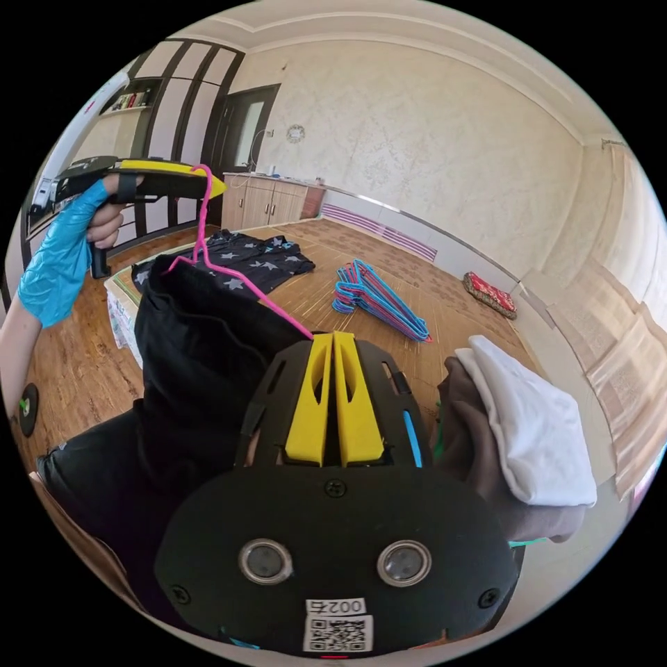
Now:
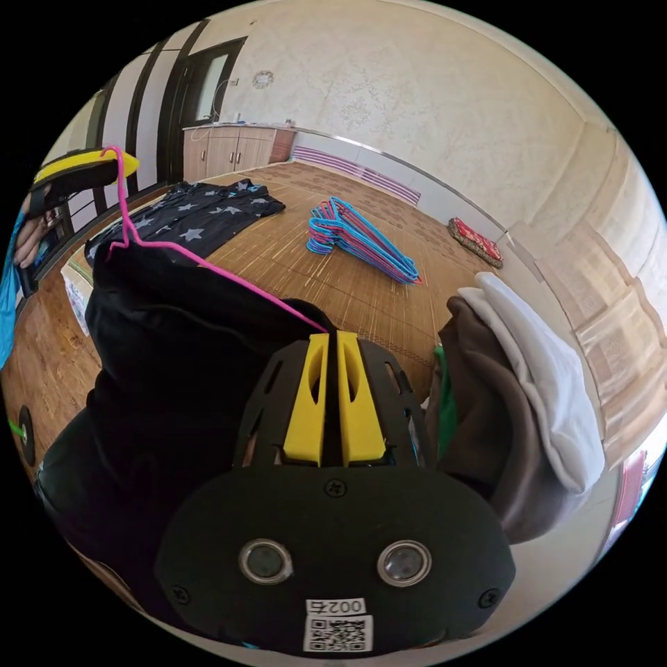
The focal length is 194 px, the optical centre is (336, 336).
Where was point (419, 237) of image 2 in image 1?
[434, 294]
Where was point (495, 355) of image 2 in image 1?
[474, 403]
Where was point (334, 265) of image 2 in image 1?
[355, 323]
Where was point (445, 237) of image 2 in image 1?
[459, 292]
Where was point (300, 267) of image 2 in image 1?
[326, 324]
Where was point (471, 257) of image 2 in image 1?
[485, 310]
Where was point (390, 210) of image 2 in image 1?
[408, 269]
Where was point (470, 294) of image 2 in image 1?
[462, 354]
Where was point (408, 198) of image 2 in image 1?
[425, 255]
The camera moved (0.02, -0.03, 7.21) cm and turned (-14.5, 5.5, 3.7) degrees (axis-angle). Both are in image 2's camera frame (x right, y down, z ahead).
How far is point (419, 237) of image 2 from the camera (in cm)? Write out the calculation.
Match in image 1: (434, 294)
Lens distortion: too large to triangulate
Estimated depth ≈ 93.9 cm
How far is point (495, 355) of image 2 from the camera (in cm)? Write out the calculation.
Match in image 1: (474, 403)
Lens distortion: too large to triangulate
Estimated depth ≈ 14.8 cm
